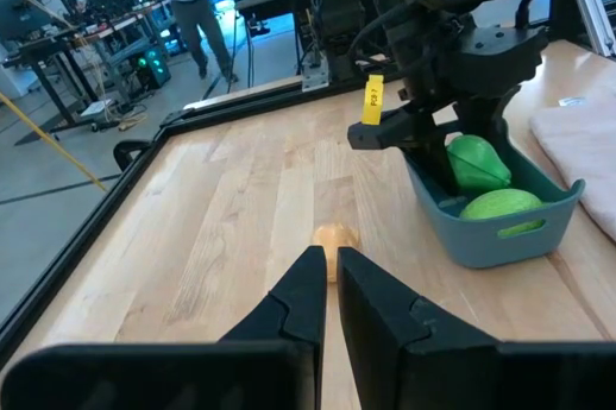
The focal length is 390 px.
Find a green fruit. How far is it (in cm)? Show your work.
Location: (481, 171)
Endpoints: (455, 172), (498, 156)
Apparent size = sqrt((498 - 455)^2 + (172 - 156)^2) = 46 px
Real size ≈ 3.7 cm
Depth = focal length * real size / apparent size = 390 * 3.7 / 46 = 31.4 cm
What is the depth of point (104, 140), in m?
3.594
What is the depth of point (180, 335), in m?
0.335
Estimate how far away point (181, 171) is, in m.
0.618
